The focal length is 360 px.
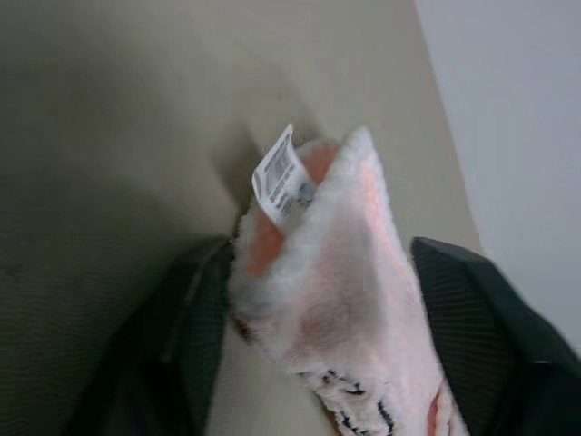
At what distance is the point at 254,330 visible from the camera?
86mm

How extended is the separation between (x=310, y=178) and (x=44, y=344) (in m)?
0.089

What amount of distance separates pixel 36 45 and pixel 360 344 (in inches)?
4.14

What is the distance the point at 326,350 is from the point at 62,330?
2.42 inches

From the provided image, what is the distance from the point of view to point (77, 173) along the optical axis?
0.242 feet

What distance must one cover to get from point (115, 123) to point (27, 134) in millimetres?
19

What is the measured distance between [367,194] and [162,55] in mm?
78

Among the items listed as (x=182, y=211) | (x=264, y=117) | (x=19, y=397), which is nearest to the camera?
(x=19, y=397)

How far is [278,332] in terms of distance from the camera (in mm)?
87

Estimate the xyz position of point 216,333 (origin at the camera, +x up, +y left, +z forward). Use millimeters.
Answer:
(-25, 16, 79)

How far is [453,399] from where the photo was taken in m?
0.078

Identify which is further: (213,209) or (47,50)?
(213,209)

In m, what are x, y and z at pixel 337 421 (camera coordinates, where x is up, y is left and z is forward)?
(-0.071, -0.016, 0.124)

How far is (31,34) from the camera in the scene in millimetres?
71

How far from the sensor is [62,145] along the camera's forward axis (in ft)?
0.236

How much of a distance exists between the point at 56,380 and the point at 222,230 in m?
0.050

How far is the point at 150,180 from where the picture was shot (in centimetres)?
8.6

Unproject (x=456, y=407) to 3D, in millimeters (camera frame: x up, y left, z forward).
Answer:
(-41, -36, 77)

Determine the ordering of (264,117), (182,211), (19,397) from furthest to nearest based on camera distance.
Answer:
(264,117), (182,211), (19,397)

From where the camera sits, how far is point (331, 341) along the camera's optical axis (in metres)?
0.096

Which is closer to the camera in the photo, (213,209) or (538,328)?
(538,328)

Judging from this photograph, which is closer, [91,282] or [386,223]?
[91,282]

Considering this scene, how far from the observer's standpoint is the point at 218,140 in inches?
4.29
